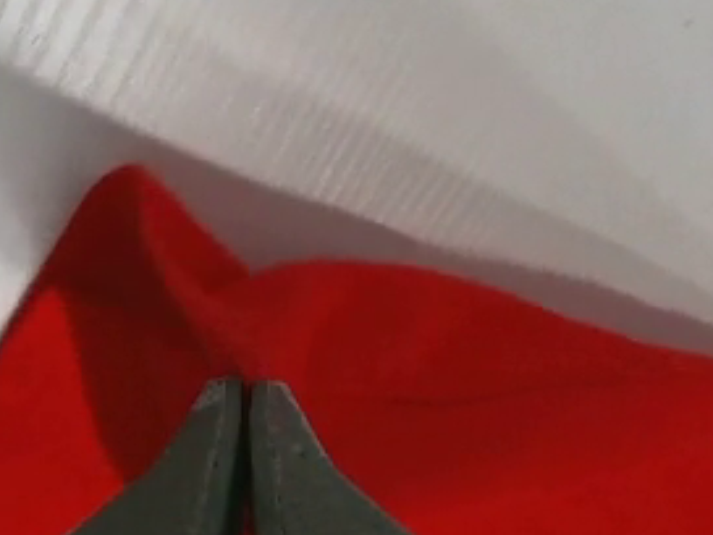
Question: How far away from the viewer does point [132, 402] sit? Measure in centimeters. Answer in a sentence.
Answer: The range from the camera to point [132, 402] is 22.0 cm.

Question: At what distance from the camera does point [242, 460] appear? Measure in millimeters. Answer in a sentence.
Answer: In camera coordinates, point [242, 460] has a depth of 114 mm.

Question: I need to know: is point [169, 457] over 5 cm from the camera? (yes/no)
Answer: Yes.

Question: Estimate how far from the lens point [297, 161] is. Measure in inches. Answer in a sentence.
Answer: The camera is separated from point [297, 161] by 8.8 in.

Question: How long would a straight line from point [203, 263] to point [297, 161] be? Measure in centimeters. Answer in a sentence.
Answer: The direct distance between point [203, 263] and point [297, 161] works out to 3.0 cm.

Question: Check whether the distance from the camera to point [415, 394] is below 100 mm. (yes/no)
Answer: No.

